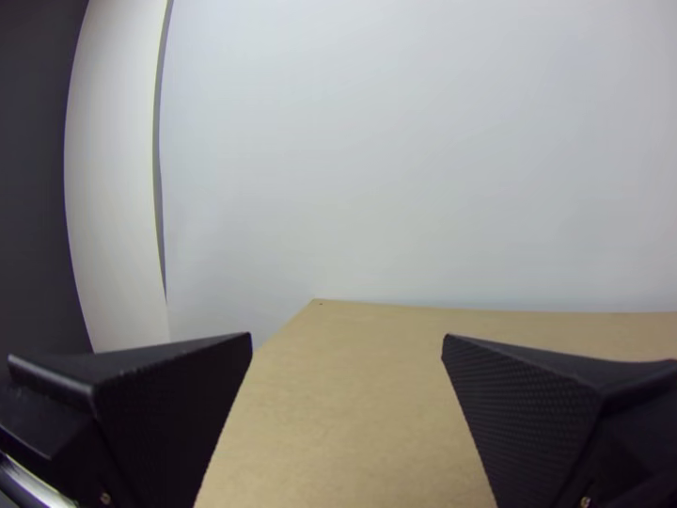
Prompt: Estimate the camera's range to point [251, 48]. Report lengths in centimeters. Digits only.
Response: 57.4

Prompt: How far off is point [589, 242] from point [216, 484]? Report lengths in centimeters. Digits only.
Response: 64.6

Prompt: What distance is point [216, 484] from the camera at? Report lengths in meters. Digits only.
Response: 0.189

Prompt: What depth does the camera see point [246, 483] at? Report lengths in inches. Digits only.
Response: 7.7

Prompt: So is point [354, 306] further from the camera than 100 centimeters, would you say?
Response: No

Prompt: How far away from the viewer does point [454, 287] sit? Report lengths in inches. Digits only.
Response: 21.6

